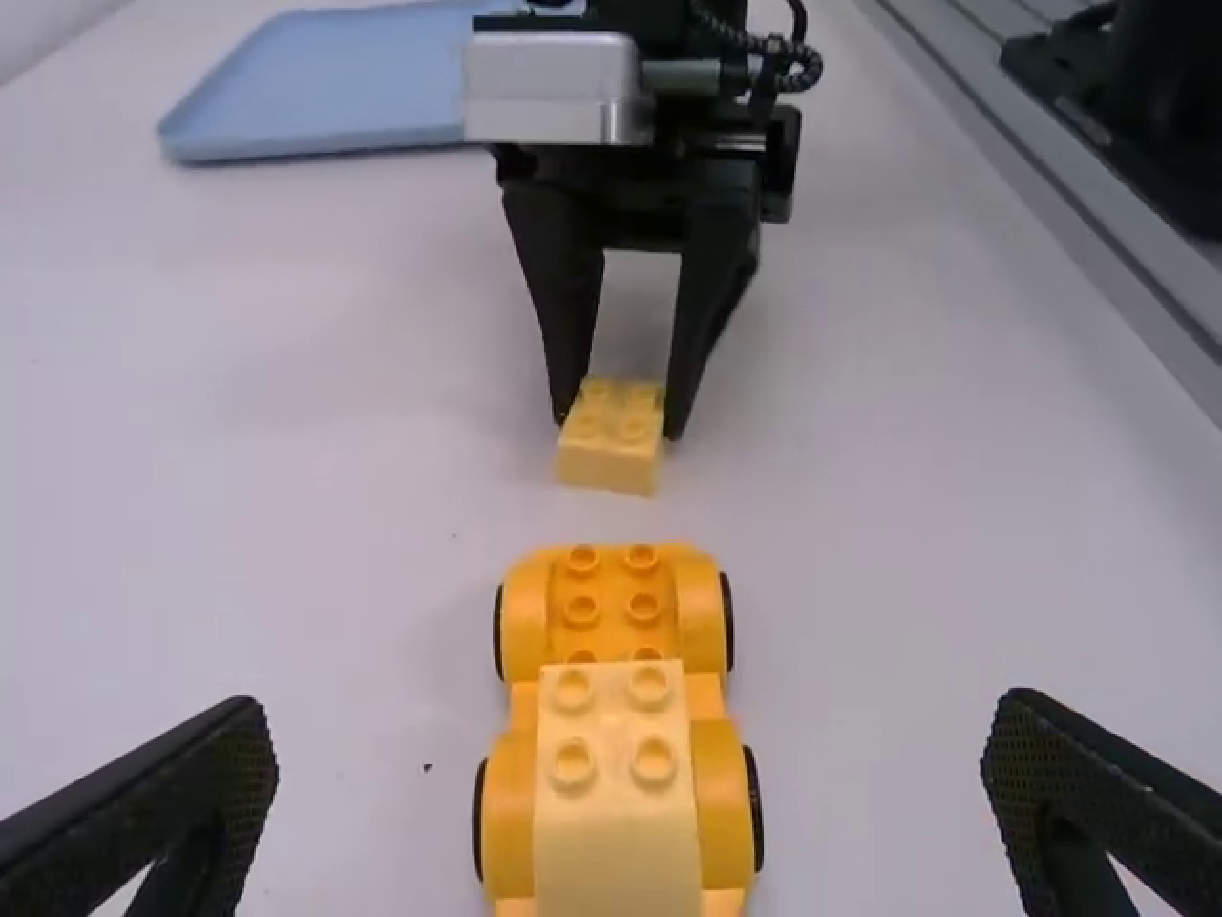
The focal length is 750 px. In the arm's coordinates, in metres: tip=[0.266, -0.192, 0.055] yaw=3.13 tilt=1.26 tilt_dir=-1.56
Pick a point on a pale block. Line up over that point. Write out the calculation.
Pale block: pixel (615, 791)
Spot straight below the gripper: (663, 892)
Gap right in the image ~ -0.008 m
Gap up in the image ~ 0.017 m
Image right, in the arm's axes = (cos(yaw), sin(yaw)) = (cos(3.13), sin(3.13)) = (-1.000, 0.012)
Image up, in the arm's axes = (-sin(yaw), cos(yaw)) = (-0.012, -1.000)
Move = gap right * image right + gap up * image up = -0.008 * (-1.000, 0.012) + 0.017 * (-0.012, -1.000) = (0.008, -0.017) m
New position = tip + move = (0.266, -0.192) + (0.008, -0.017) = (0.274, -0.209) m
Length of the move = sqrt(0.008**2 + (-0.017)**2) = 0.019 m
Already lined up (within 0.02 m)? 0.019 < 0.02, so yes
